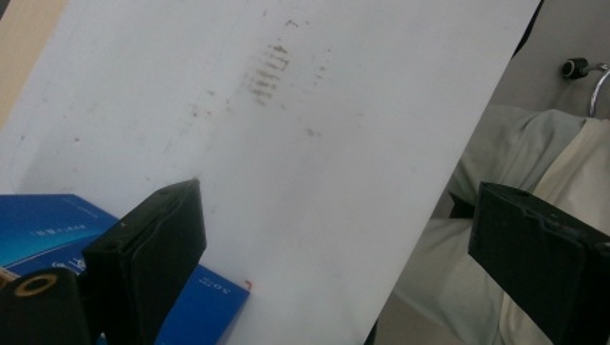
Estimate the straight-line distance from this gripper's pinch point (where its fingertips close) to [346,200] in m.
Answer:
0.244

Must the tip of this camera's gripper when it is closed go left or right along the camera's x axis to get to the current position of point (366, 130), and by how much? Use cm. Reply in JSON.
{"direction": "right", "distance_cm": 5.9}

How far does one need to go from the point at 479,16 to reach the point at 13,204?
0.515 meters

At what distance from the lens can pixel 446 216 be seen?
2.277 feet

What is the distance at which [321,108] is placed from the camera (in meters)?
0.359

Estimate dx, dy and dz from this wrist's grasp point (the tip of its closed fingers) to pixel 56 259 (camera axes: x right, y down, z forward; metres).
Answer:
(-0.201, 0.059, 0.125)

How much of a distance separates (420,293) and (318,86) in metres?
0.352

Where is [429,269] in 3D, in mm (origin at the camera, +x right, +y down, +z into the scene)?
(190, 148, 477)

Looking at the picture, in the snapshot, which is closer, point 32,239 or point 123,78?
point 32,239

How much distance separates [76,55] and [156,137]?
14.4cm

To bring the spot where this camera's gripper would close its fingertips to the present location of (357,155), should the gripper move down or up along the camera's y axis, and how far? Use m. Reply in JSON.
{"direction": "up", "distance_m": 0.027}

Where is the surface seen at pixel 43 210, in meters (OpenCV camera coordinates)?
(-0.253, 0.037, 0.300)

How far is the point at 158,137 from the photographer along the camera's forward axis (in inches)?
14.52

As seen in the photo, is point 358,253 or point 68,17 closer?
point 358,253

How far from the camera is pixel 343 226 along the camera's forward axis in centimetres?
35.3

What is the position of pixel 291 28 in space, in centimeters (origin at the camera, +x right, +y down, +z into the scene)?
(-1.6, -16.9, 36.4)

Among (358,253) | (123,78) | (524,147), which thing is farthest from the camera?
(524,147)

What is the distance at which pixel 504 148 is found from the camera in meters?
0.460

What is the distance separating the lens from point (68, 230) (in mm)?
286

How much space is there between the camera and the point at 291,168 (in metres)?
0.359

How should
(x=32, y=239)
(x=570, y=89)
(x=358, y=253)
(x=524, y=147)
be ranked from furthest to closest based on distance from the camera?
(x=570, y=89) > (x=524, y=147) > (x=358, y=253) > (x=32, y=239)

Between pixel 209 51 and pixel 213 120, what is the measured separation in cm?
8.3

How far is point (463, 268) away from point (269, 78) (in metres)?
0.389

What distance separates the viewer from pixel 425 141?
35.1 cm

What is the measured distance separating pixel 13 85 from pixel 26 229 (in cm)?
23.7

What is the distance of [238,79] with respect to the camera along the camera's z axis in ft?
1.199
